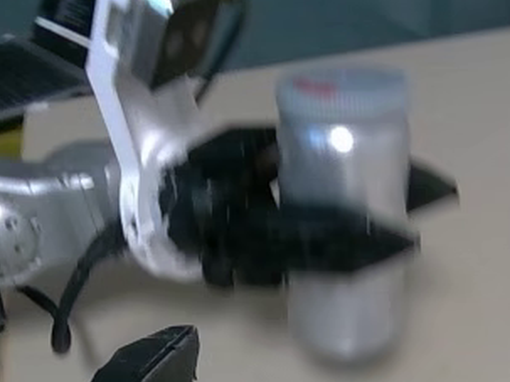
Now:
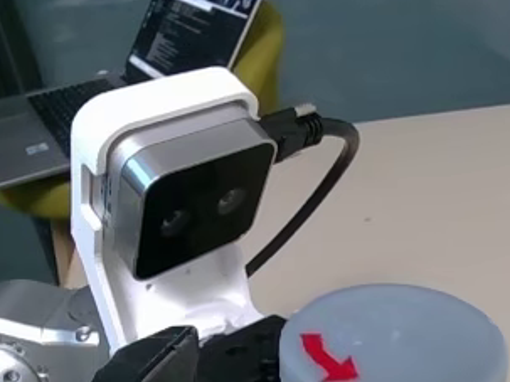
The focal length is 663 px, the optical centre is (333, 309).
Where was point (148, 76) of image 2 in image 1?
[59, 36]
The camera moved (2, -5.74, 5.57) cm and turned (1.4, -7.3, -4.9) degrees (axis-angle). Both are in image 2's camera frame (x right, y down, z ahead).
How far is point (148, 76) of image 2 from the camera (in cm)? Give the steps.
In image 1: (59, 36)
Lens distortion: small
Corrected for the turn = (59, 36) rotated by (-1.4, 7.3, 4.9) degrees = (177, 48)
Disparity in x = 177 - 148 = 29 px
Pixels from centre = 177 - 333 = -156 px
Depth = (focal length × move right - pixels from centre × move ahead) / disparity = (663 × 2 - (-156) × 5.57) / 29 = (1326 - (-868.92)) / 29 = 2194.92 / 29 = 75.7 cm
